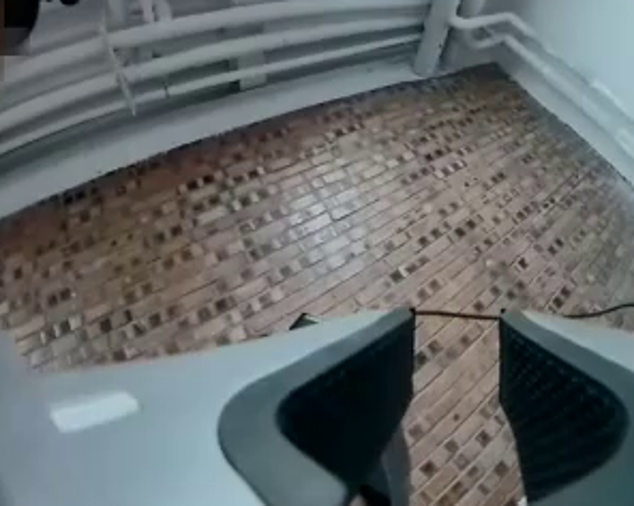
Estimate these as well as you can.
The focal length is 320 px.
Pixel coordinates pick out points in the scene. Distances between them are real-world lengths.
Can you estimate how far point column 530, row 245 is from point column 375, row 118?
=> around 1.1 m
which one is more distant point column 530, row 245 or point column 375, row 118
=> point column 375, row 118
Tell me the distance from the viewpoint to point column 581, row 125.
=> around 1.7 m
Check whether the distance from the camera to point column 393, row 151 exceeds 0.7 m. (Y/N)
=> Y
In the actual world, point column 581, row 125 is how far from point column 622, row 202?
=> around 0.7 m
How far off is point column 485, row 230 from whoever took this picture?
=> around 1.5 m
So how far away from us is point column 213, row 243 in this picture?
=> around 1.5 m
